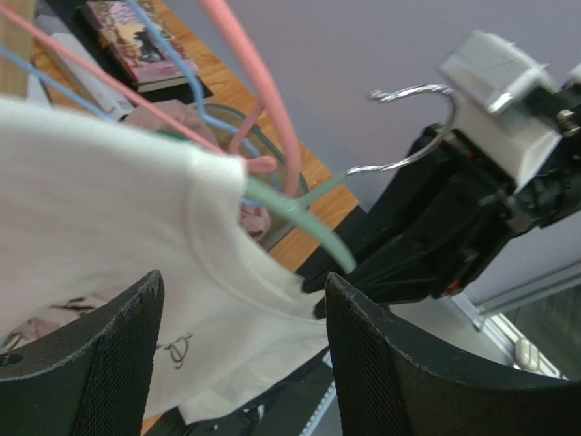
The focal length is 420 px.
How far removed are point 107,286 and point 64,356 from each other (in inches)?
6.64

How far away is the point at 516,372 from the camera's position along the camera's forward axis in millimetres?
76

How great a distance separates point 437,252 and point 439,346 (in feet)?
0.583

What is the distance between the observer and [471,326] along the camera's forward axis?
877 mm

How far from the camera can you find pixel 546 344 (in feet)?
7.703

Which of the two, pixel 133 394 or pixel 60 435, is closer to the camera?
pixel 60 435

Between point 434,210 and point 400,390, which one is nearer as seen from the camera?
point 400,390

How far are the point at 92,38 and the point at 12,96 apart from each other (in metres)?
0.552

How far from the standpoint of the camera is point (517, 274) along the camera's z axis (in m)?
0.841

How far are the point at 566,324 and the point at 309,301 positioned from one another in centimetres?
280.6

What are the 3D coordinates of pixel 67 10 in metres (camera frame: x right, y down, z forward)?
(-0.401, -0.373, 0.725)

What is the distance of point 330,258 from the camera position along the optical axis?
276 mm

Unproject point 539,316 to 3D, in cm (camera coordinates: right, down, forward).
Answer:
(135.6, 54.4, 244.6)

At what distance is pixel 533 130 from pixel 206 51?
0.804 m

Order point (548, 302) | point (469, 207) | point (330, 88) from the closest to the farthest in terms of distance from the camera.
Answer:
point (469, 207) < point (330, 88) < point (548, 302)

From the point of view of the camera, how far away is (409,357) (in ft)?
0.265

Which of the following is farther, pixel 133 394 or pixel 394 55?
pixel 394 55

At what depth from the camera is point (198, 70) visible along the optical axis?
797 millimetres

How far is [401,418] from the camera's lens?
7.7 centimetres

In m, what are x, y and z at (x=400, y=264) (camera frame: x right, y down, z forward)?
(0.063, 0.027, 0.253)

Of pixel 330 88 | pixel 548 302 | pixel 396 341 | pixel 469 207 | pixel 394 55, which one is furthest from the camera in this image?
pixel 548 302

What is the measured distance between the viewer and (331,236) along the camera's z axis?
9.30 inches

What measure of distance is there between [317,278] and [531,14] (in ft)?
1.907
